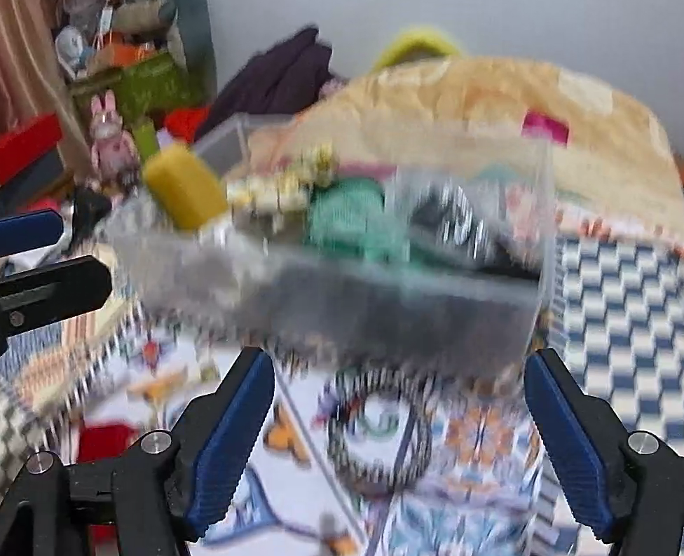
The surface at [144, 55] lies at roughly 142.3 cm from the camera.
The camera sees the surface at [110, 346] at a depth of 27.7 cm.
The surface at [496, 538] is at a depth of 15.4 cm.
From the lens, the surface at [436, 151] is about 29.8 cm away.
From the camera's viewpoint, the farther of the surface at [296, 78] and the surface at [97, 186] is the surface at [97, 186].
